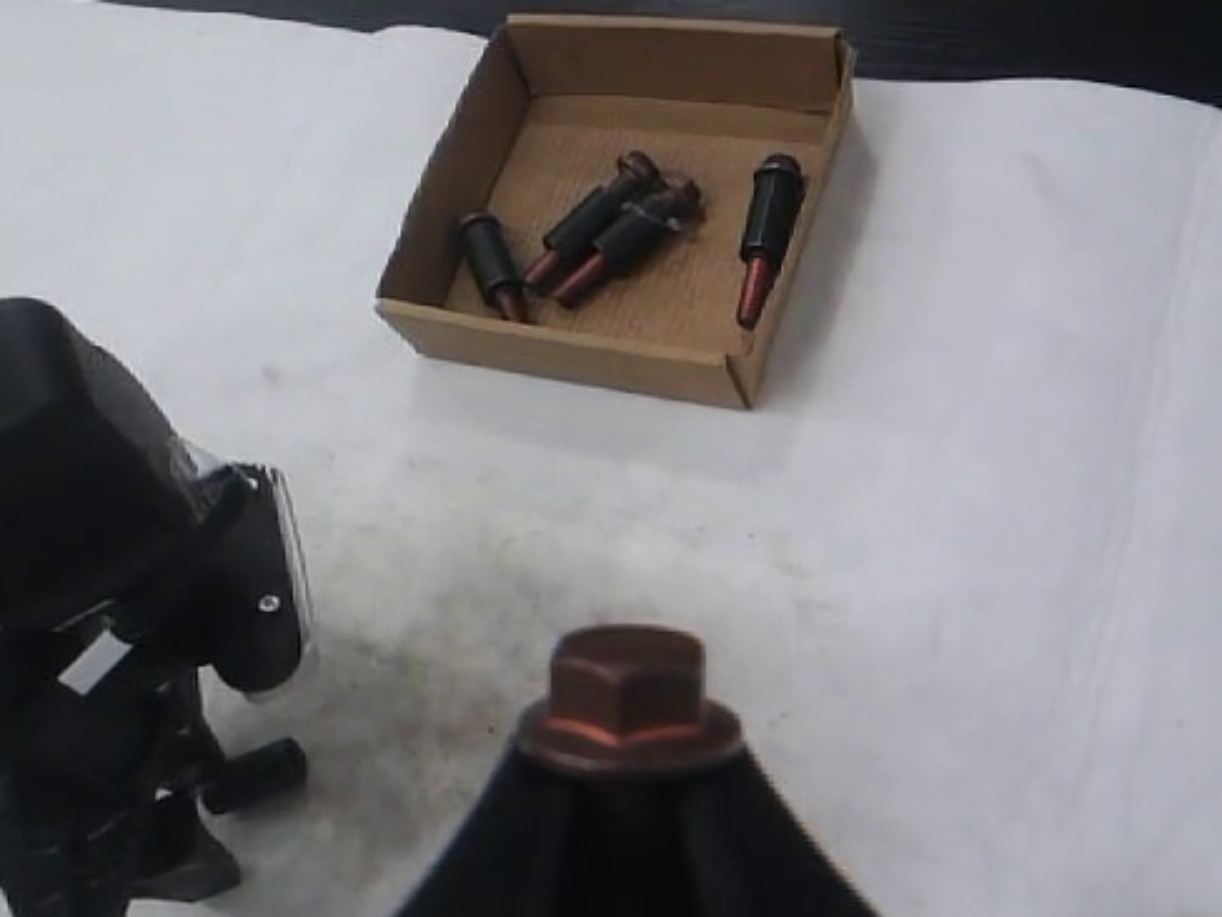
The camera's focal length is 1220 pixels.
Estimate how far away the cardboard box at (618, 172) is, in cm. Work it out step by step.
Real span ≈ 15.9 cm
Opposite edges: (582, 383), (646, 17)
Span in the image = sqrt((646 - 582)^2 + (383 - 17)^2) = 372 px
Depth = focal length * real span / span in the image = 1220 * 15.9 / 372 = 52.1 cm
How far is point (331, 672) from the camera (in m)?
0.466
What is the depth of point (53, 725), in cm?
32.1
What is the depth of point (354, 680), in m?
0.462
